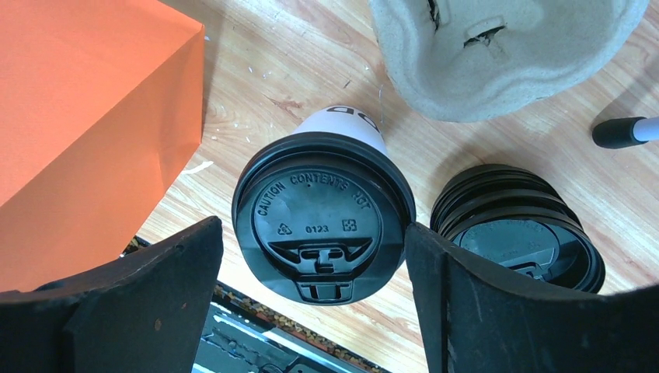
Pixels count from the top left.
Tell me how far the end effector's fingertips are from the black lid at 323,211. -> about 13 mm
